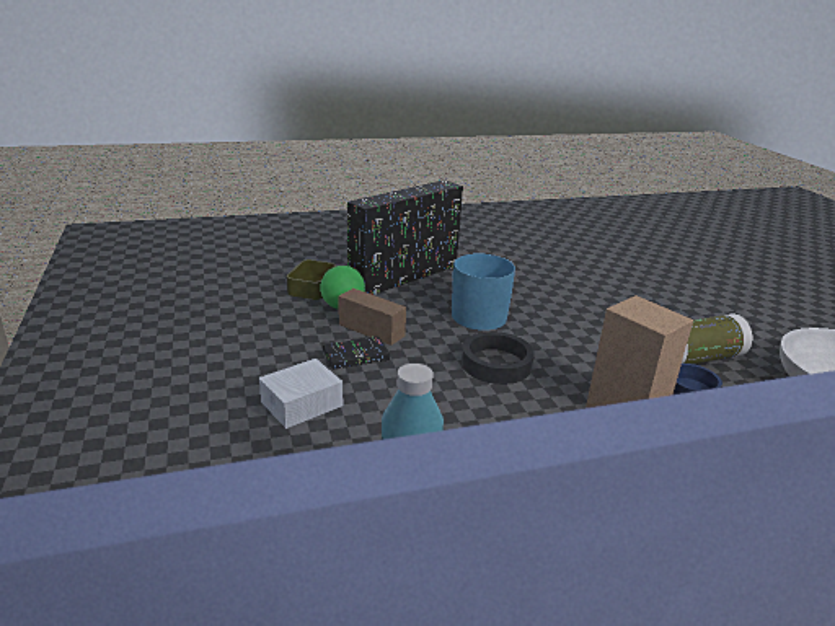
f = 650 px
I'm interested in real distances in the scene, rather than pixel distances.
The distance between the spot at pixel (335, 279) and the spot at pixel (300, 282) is 8.2 cm.
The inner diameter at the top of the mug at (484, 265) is 8.7 cm.
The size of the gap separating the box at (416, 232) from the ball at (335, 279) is 1.2 cm.
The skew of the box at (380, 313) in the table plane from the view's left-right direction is 34°.
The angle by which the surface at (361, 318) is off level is 90°.
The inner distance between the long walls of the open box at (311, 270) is 5.4 cm.
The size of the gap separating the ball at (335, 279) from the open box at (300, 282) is 1.1 cm.
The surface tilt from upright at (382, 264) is 0°.
